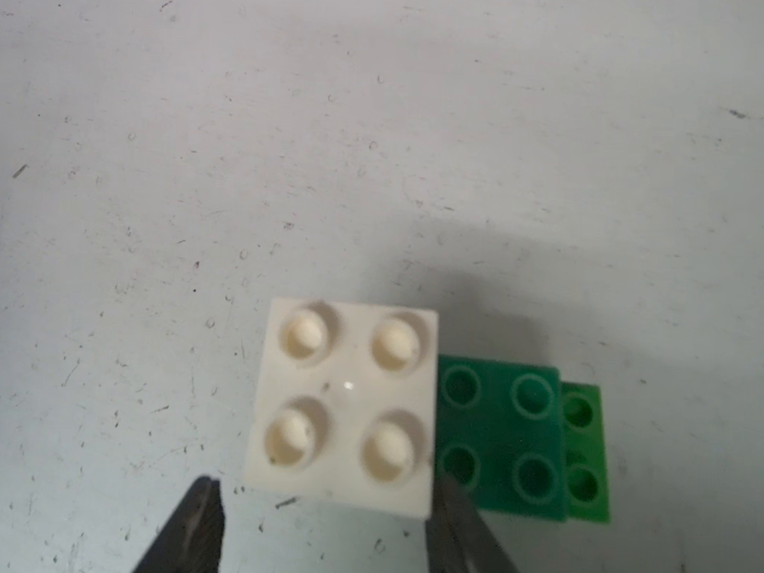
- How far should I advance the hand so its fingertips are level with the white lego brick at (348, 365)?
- Approx. 5 mm.
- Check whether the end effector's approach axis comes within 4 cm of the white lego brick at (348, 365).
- yes
